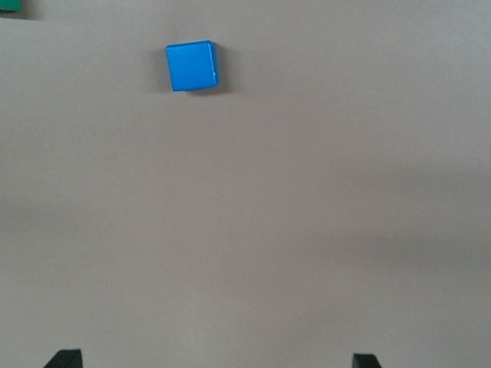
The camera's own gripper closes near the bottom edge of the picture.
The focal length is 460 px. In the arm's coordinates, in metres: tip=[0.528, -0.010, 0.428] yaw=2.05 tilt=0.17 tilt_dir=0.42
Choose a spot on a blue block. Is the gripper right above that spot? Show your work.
Blue block: at (193, 68)
Going straight down, the gripper lands at: (243, 147)
Error right in the picture ≈ -0.052 m
Error up in the picture ≈ 0.098 m
Picture right, in the arm's axes = (cos(yaw), sin(yaw)) = (cos(2.05), sin(2.05)) = (-0.461, 0.887)
Picture up, in the arm's axes = (-sin(yaw), cos(yaw)) = (-0.887, -0.461)
Move = error right · picture right + error up · picture up = -0.052 · (-0.461, 0.887) + 0.098 · (-0.887, -0.461) = (-0.063, -0.091) m
Goal = tip + move = (0.528, -0.010) + (-0.063, -0.091) = (0.465, -0.101) m
Distance to move = √((-0.063)² + (-0.091)²) = 0.111 m
Lined up (within 0.02 m)? 0.111 ≥ 0.02, so no
